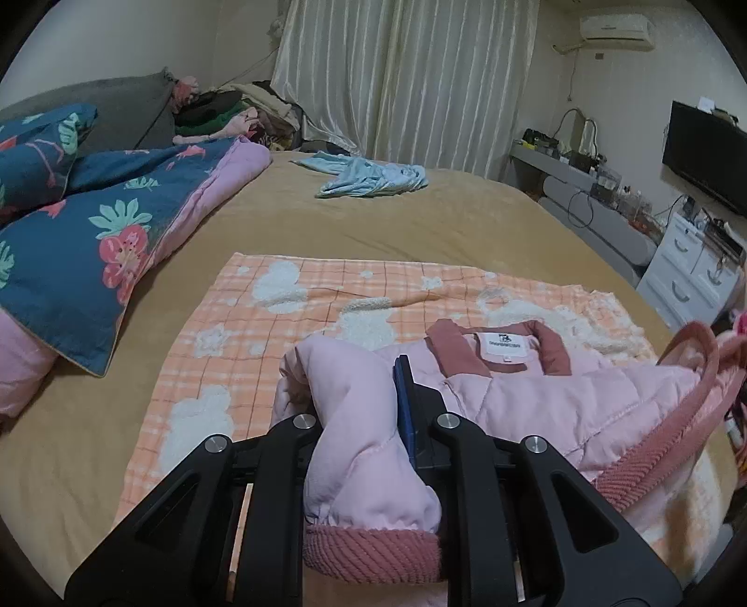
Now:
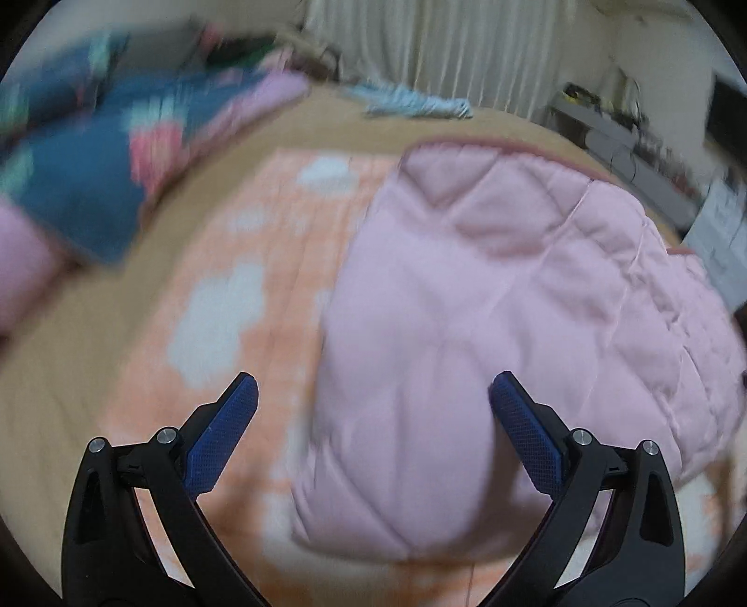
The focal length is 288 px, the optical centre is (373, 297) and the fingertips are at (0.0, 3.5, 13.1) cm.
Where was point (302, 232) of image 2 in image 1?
[258, 355]
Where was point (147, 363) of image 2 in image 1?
[147, 474]
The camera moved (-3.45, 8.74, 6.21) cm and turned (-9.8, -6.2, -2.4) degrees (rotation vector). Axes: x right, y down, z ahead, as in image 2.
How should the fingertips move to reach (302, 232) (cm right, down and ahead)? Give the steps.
Match in image 1: (258, 355)
Lens distortion: too large to triangulate
Estimated depth: about 33.3 cm
Right of the camera: about -8.4 cm
Down from the camera: about -7.8 cm
From the fingertips = (right, down, depth) - fingertips = (-8.4, -7.8, 33.3) - (0.0, 3.5, 13.1) = (-8.4, -11.3, 20.2) cm
Is that point where the fingertips would close? no
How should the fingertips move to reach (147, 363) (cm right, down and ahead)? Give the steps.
Match in image 1: (147, 474)
Lens distortion: too large to triangulate
Estimated depth: about 20.0 cm
Right of the camera: about -20.8 cm
Down from the camera: about 6.1 cm
From the fingertips = (right, down, depth) - fingertips = (-20.8, 6.1, 20.0) - (0.0, 3.5, 13.1) = (-20.8, 2.6, 6.9) cm
Is that point where the fingertips would close? no
